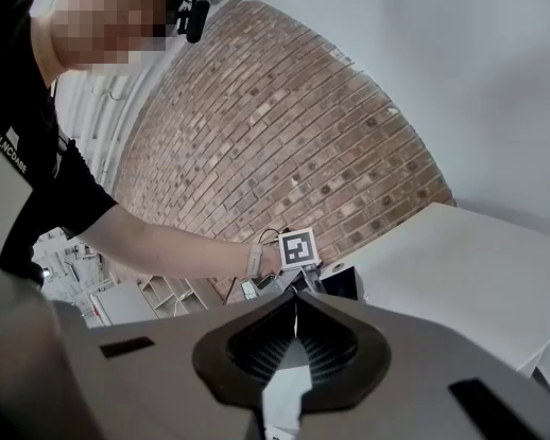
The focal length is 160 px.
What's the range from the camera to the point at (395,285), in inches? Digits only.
12.5
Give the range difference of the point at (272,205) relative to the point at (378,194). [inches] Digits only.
7.4
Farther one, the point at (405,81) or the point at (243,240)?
point at (243,240)
